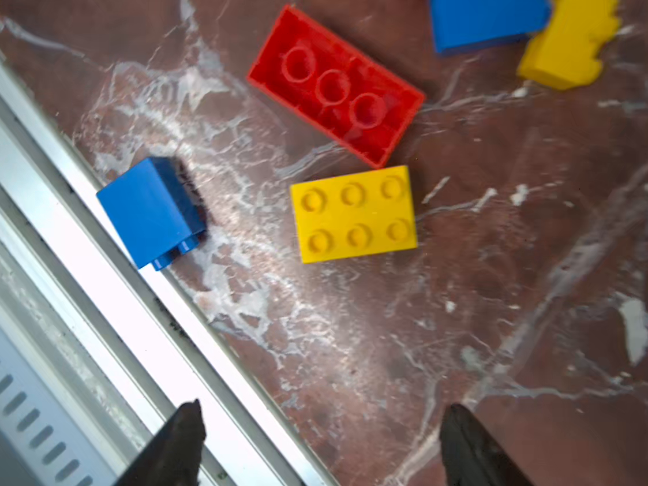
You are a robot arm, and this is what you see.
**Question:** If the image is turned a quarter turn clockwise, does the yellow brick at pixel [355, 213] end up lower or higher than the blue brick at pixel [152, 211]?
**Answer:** lower

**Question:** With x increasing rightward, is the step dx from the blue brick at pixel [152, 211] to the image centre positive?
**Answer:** yes

